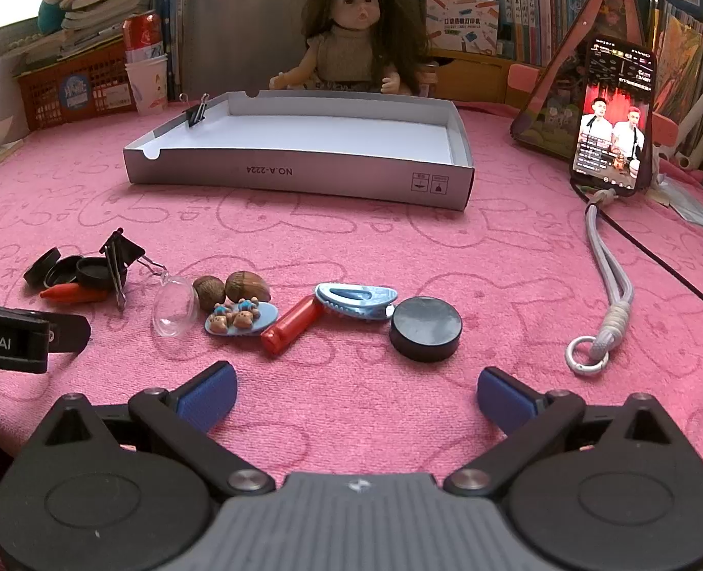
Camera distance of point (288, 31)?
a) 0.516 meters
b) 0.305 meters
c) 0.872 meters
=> a)
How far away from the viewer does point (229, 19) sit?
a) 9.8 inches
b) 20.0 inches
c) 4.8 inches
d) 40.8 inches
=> b)
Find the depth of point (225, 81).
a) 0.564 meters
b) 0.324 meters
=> a)
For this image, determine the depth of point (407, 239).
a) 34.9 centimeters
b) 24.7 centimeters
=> b)
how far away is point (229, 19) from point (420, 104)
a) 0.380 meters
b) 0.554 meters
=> a)
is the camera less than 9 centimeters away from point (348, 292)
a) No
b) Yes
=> a)
